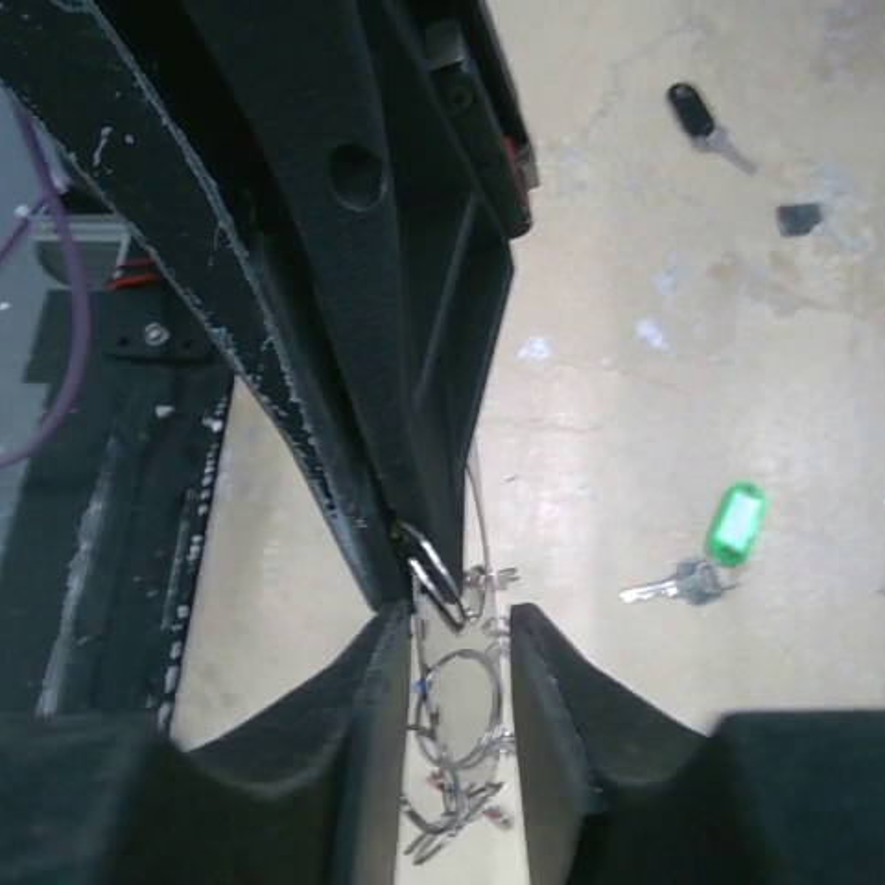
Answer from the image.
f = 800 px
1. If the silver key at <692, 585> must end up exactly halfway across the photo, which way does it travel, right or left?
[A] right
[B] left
[B]
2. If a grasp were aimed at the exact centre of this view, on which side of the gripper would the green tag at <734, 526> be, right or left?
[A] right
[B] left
[A]
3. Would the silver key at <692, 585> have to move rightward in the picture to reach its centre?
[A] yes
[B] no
[B]
